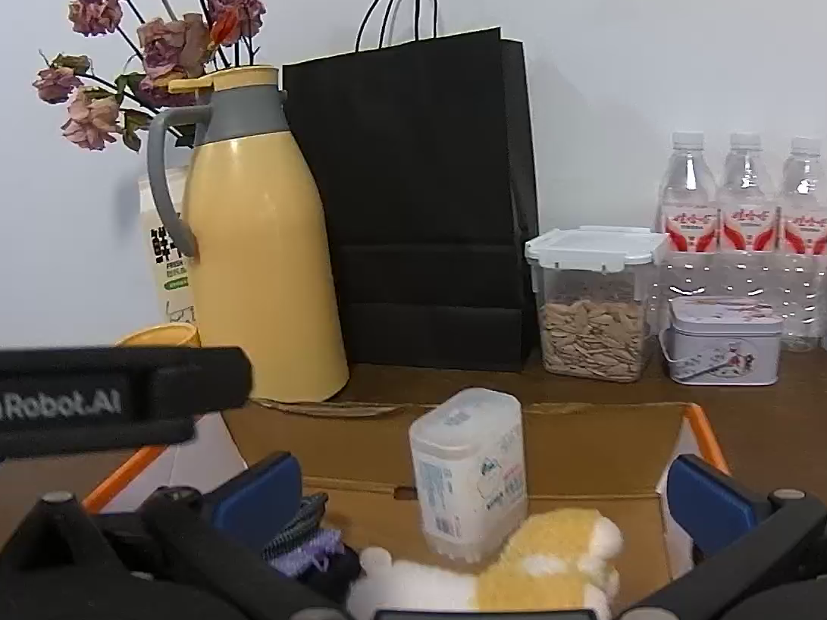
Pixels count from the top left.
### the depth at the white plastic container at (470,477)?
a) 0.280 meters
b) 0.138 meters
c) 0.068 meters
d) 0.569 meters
a) 0.280 meters

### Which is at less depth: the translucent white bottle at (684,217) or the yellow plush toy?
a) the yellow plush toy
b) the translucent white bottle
a) the yellow plush toy

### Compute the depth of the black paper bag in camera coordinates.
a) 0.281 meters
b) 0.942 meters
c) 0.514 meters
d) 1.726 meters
c) 0.514 meters

